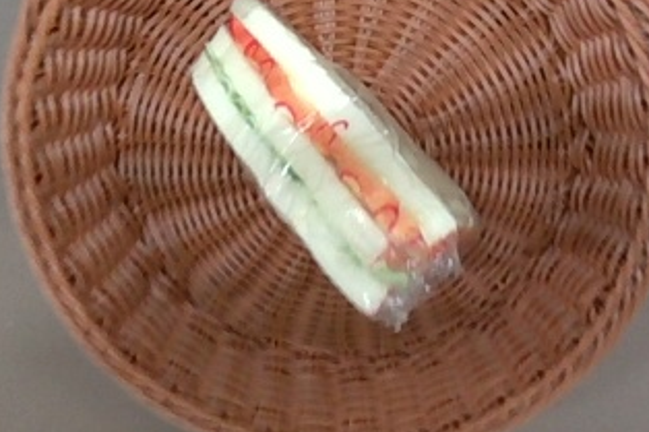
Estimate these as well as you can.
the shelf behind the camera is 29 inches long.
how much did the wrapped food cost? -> can't tell from the photo
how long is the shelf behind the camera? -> the shelf is 29 inches long.
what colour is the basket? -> the basket is a reddish brown.
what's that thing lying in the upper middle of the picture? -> it's a sandwich wrapped in clear plastic.
Jaw opening for the sandwich at (333, 182), in centimeters? -> 5.6cm
